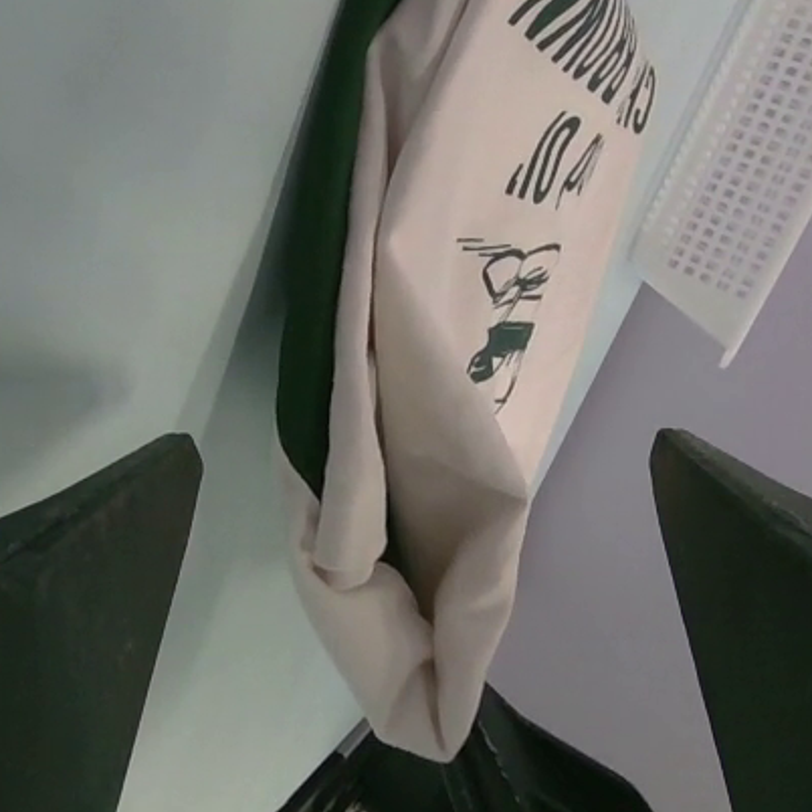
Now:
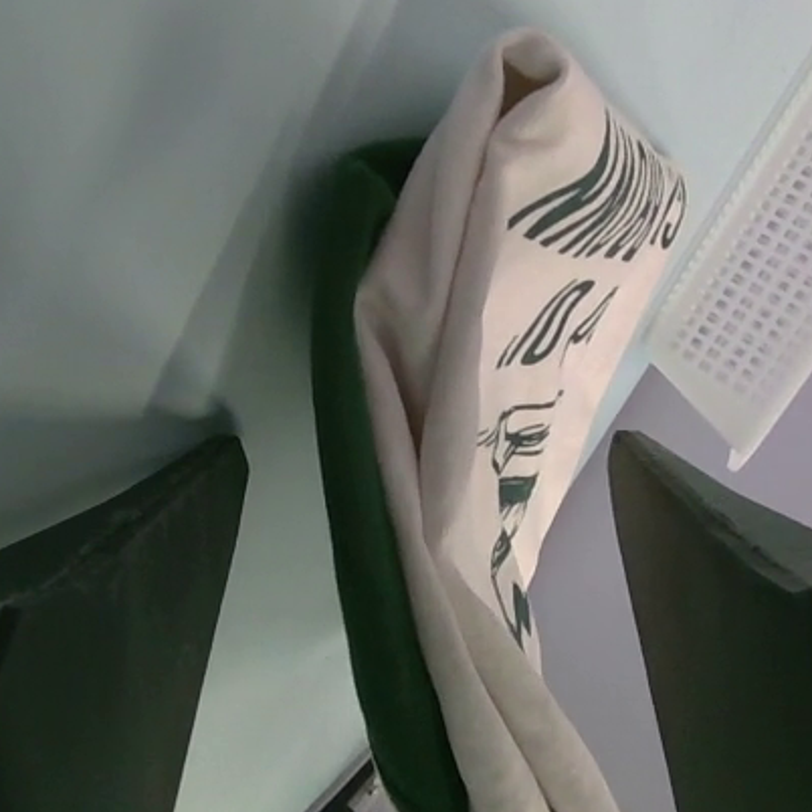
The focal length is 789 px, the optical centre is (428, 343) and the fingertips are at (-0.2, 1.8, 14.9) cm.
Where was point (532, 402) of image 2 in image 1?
[535, 246]
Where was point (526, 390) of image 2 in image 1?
[529, 229]
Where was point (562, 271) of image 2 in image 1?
[554, 87]
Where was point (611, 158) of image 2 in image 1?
out of view
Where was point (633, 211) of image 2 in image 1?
[610, 37]
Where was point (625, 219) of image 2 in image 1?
[603, 43]
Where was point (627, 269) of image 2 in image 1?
[607, 117]
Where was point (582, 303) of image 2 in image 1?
[572, 144]
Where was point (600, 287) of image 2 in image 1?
[586, 129]
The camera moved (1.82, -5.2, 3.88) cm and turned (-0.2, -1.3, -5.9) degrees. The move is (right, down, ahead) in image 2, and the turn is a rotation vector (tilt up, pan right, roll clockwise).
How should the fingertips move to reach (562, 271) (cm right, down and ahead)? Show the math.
Same point in image 1: (554, 87)
Lens distortion: small
Without the rotation = (554, 87) rotated by (0.2, 1.3, 5.9) degrees = (599, 98)
Shift in y = 98 - 271 = -173 px
Pixels from centre = 98 - 343 = -245 px
Depth = (focal length * move down - pixels from centre * move ahead) / shift = (789 * (-5.2) - (-245) * 3.88) / (-173) = (-4102.8 - (-950.6)) / (-173) = -3152.2 / (-173) = 18.2 cm
Right of the camera = (x - centre x) * depth / focal length = (562 - 428) * 18.2 / 789 = 3.1 cm
Down from the camera = (y - centre y) * depth / focal length = (271 - 343) * 18.2 / 789 = -1.7 cm
From the fingertips = (right, down, depth) - fingertips = (3.1, -1.7, 18.2) - (-0.2, 1.8, 14.9) = (3.3, -3.5, 3.3) cm
Between the fingers? no
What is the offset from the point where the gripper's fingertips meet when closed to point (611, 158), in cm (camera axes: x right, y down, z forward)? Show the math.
Same point in image 1: out of view, so can't triangulate
Depth ~ 14.1 cm
Right of the camera = (x - centre x) * depth / focal length = (611 - 428) * 14.1 / 789 = 3.3 cm
Down from the camera = (y - centre y) * depth / focal length = (158 - 343) * 14.1 / 789 = -3.3 cm
From the fingertips = (right, down, depth) - fingertips = (3.3, -3.3, 14.1) - (-0.2, 1.8, 14.9) = (3.5, -5.1, -0.8) cm
Between the fingers? no
